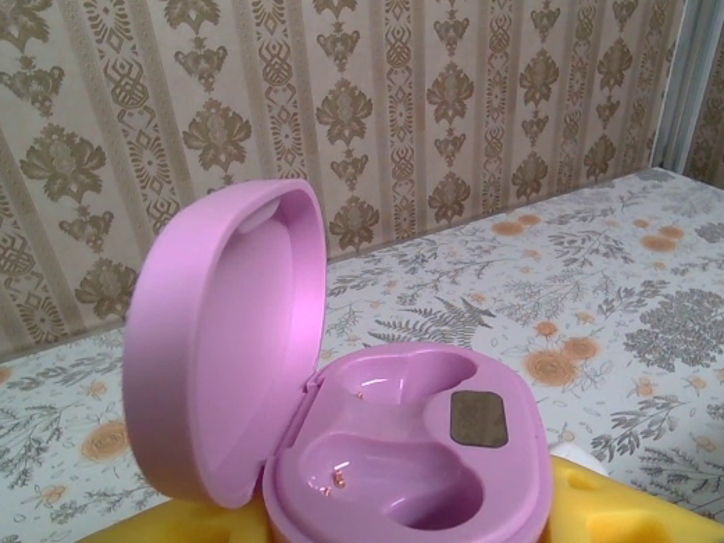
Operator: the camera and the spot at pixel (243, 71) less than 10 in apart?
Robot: No.
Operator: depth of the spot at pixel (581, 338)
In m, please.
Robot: 0.493 m.
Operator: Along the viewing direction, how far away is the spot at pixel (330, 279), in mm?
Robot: 611 mm.
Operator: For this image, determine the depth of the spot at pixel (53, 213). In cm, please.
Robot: 53.0 cm.
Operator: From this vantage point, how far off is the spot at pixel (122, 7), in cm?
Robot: 48.4 cm.
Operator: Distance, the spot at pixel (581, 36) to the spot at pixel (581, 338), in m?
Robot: 0.442 m.
